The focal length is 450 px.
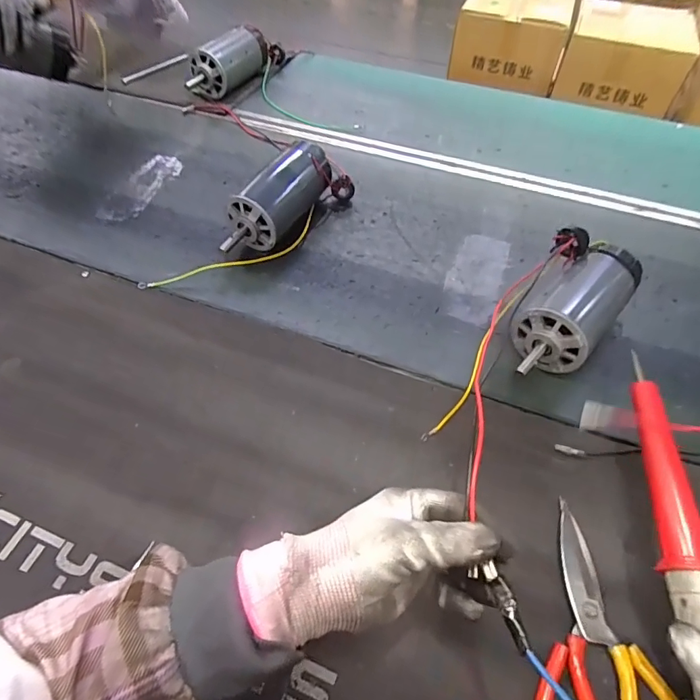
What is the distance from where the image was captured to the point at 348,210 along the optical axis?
26.60 inches

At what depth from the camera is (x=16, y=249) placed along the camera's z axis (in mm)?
582

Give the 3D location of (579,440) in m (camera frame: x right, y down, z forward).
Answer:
(0.220, 0.087, 0.433)

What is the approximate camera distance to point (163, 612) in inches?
9.44

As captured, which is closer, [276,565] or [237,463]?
[276,565]

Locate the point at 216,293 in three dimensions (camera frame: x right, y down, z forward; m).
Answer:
(-0.166, -0.070, 0.561)

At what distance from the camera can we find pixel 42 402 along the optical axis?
452 millimetres

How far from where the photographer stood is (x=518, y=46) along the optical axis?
3.563 feet

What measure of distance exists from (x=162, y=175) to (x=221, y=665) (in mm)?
696

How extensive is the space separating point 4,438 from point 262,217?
36.2 centimetres

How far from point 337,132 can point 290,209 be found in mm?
284

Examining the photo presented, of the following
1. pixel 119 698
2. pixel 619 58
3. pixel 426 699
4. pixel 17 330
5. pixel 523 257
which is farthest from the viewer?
pixel 619 58

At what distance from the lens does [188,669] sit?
23.4 centimetres

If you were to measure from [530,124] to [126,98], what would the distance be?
0.741 metres

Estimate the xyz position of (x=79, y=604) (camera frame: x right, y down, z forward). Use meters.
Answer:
(-0.148, 0.139, 0.246)

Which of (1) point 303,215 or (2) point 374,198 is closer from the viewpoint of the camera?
(1) point 303,215

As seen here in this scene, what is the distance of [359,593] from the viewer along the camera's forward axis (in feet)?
0.830

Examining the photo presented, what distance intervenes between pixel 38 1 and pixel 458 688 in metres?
1.084

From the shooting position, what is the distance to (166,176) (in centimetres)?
72.2

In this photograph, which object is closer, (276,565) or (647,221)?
(276,565)

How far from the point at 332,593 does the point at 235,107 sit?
2.771 feet

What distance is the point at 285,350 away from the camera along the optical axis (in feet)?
1.653

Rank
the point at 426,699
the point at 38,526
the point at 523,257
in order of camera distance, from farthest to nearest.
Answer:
the point at 523,257 > the point at 38,526 > the point at 426,699
